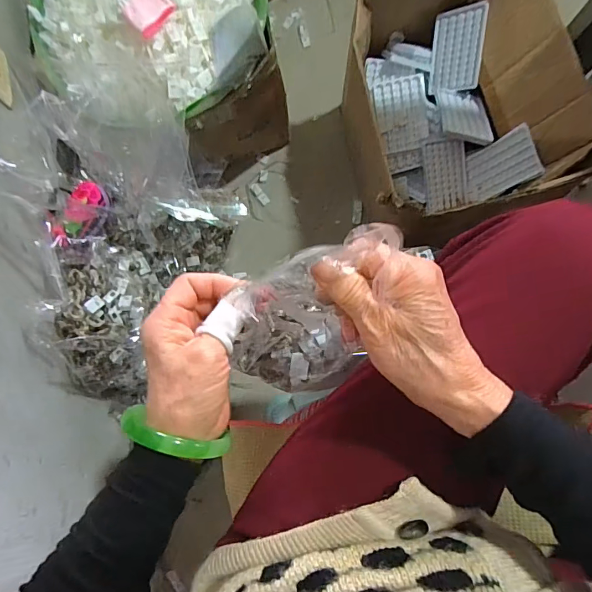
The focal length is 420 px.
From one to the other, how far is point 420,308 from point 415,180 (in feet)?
2.196

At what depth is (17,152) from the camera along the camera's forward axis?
0.652 meters

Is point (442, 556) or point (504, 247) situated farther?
point (504, 247)

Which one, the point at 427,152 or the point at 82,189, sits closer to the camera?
the point at 82,189

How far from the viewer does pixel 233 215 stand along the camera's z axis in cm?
96.1

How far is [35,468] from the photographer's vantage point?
1.795 feet

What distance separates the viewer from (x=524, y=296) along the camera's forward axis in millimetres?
312

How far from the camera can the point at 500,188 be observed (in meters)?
0.834

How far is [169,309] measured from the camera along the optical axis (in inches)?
10.72

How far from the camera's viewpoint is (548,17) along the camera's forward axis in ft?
2.503

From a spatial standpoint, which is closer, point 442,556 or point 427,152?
point 442,556

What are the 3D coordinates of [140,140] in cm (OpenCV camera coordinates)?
(-24.5, -23.7, 68.5)

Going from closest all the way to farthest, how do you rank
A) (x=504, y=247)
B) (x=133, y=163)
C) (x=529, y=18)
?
(x=504, y=247)
(x=133, y=163)
(x=529, y=18)

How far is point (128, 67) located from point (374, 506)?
72.7 cm

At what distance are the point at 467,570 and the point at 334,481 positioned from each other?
0.099 metres

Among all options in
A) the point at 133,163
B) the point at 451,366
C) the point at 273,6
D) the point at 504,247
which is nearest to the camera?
the point at 451,366

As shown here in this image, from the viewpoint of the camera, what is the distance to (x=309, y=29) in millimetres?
1106

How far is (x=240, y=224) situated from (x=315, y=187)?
0.645 feet

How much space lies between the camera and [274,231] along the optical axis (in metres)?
1.018

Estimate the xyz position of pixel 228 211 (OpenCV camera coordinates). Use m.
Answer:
(-0.150, -0.176, 0.947)

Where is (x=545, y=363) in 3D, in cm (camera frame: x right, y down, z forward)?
(17.8, 5.0, 30.5)

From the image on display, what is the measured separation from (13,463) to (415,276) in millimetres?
564

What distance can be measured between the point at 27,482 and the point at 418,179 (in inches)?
32.24
